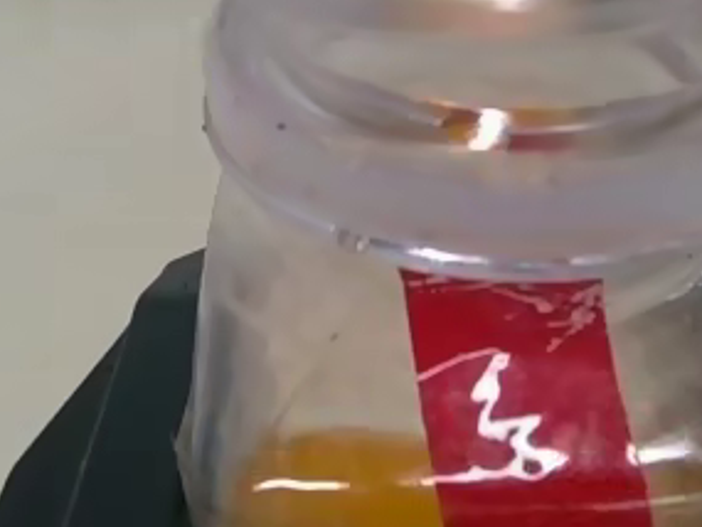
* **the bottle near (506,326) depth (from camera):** 6.5 centimetres
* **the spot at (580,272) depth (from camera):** 6.5 centimetres
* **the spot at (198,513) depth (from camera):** 6.4 centimetres
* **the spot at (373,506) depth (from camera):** 6.0 centimetres
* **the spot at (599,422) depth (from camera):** 6.2 centimetres
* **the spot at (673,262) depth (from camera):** 6.5 centimetres
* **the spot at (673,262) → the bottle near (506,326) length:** 1.2 centimetres
